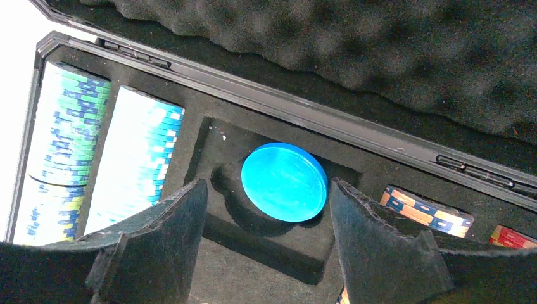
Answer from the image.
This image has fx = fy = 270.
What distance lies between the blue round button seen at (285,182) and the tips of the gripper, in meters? 0.011m
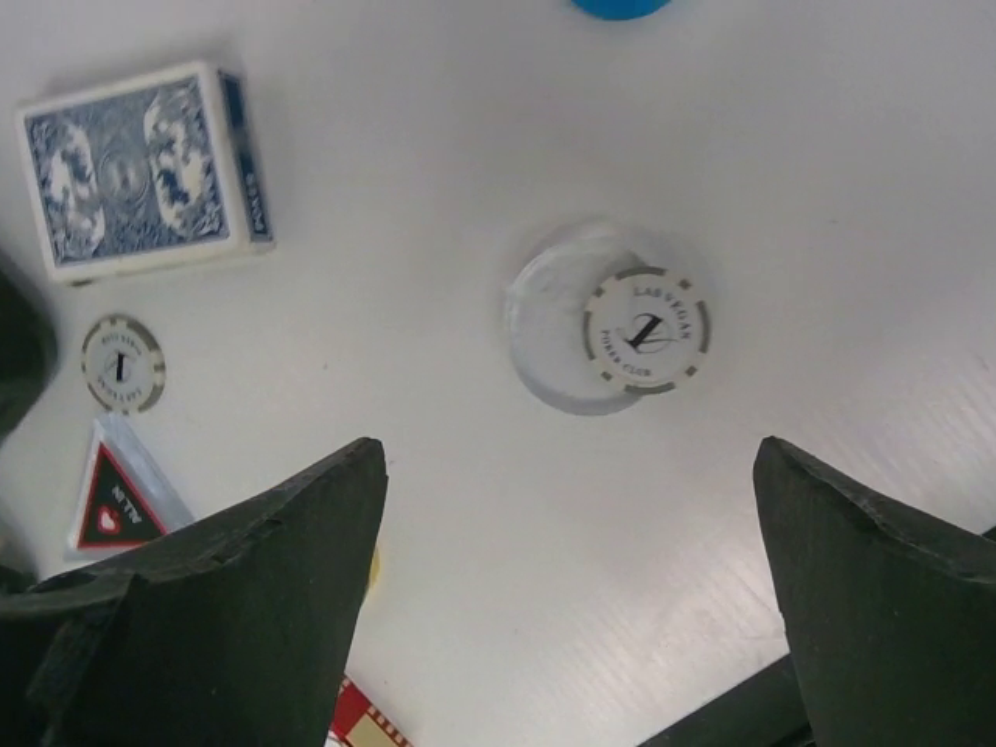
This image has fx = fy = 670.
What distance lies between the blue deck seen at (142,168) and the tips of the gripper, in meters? 0.198m
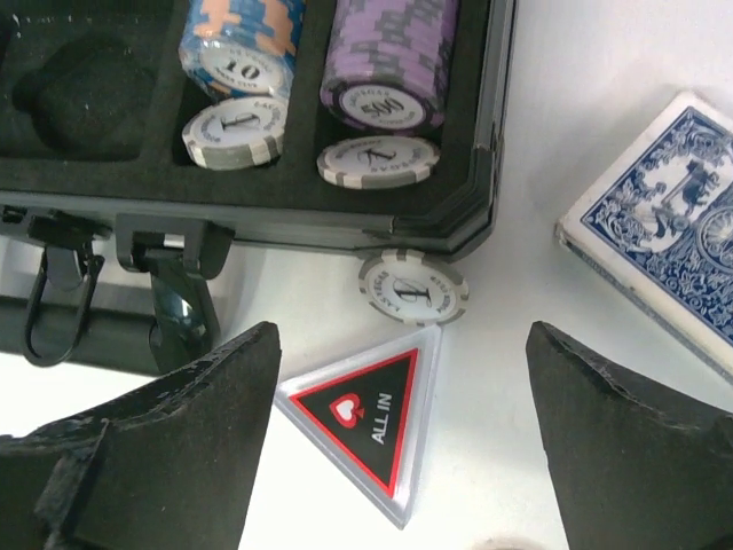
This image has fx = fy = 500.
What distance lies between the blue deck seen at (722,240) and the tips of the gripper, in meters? 0.106m
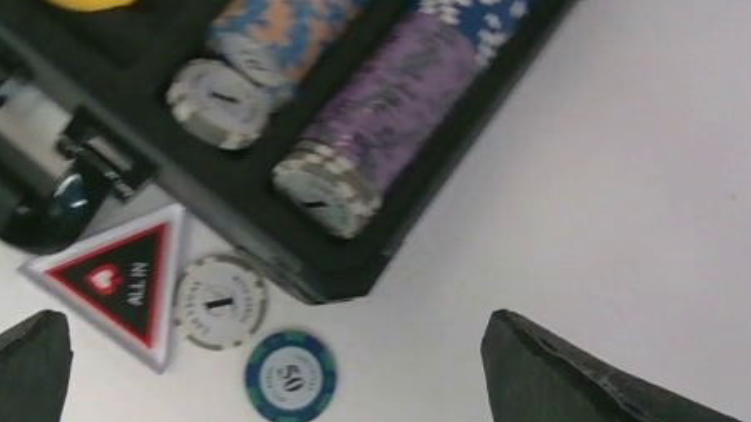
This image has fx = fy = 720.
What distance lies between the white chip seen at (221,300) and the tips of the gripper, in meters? 0.159m
